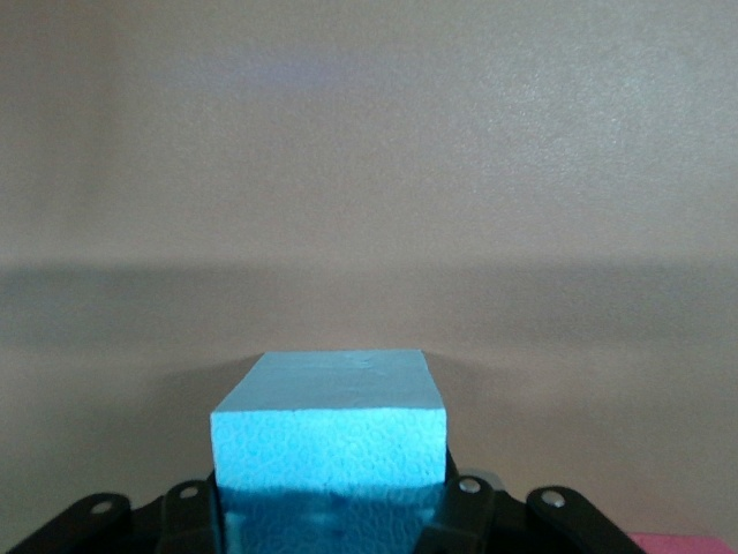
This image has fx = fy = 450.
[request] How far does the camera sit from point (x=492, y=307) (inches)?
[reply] Roughly 6.6 inches
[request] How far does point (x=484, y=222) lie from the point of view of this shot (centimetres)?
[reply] Roughly 16.3 centimetres
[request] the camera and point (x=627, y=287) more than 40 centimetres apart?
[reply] No
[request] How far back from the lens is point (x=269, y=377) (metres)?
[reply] Roughly 0.136 metres
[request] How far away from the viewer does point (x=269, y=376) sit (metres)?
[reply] Roughly 0.137 metres
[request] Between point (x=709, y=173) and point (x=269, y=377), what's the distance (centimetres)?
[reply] Roughly 17.0 centimetres
